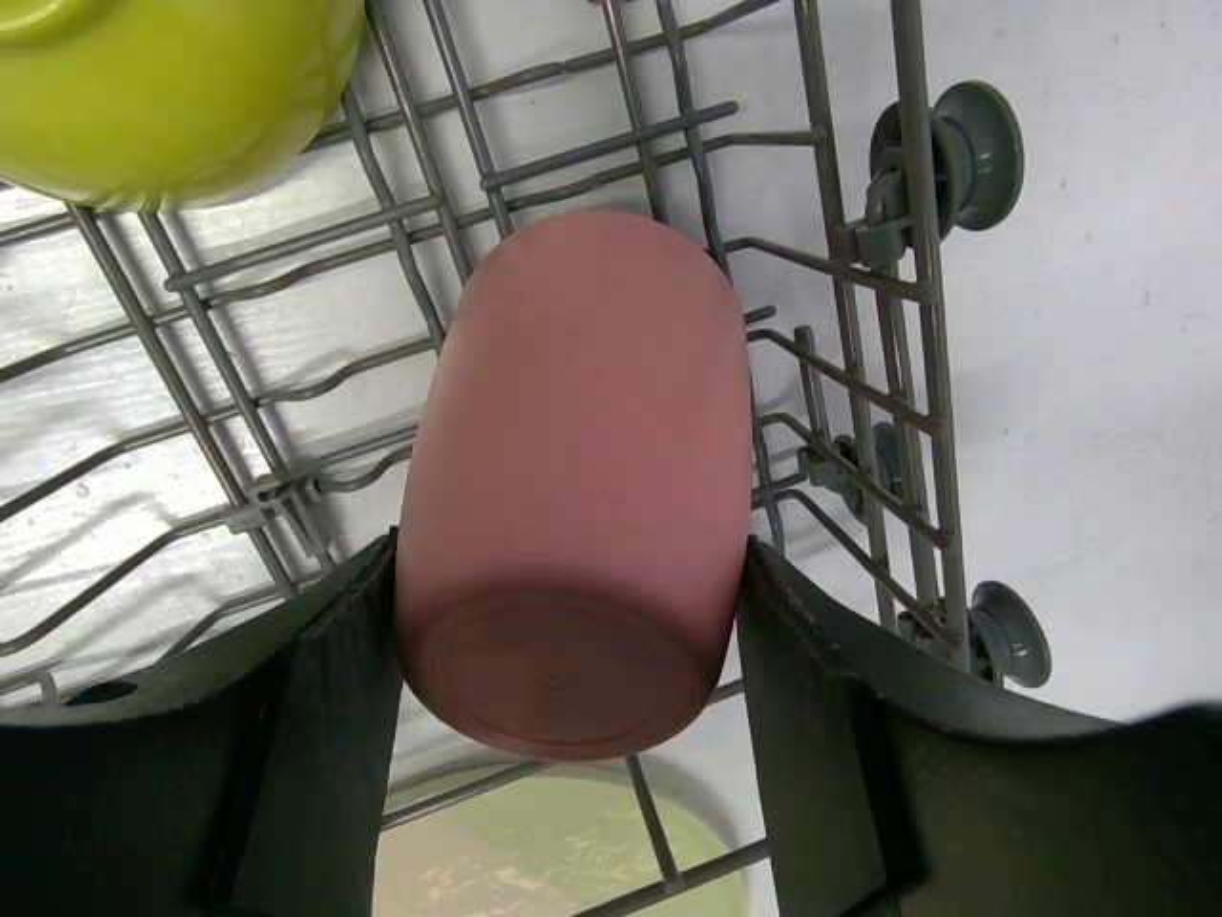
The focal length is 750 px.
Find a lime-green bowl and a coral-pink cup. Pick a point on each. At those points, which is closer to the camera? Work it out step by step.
Lime-green bowl: pixel (138, 104), depth ≈ 13.6 cm
Coral-pink cup: pixel (579, 495), depth ≈ 10.8 cm
Comparison: 10.8 < 13.6
Closer to the camera: coral-pink cup
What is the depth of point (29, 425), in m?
0.200
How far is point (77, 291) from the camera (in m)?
0.191
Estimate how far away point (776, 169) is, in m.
0.218
